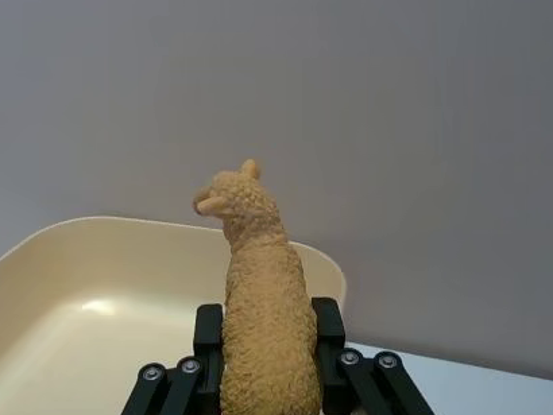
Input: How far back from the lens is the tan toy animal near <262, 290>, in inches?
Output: 6.4 inches
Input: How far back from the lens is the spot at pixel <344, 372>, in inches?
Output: 5.8 inches
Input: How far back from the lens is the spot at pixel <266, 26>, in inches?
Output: 13.1 inches
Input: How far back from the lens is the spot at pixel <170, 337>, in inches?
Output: 16.7 inches
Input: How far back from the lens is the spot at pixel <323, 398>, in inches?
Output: 5.9 inches
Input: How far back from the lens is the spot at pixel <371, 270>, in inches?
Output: 15.7 inches
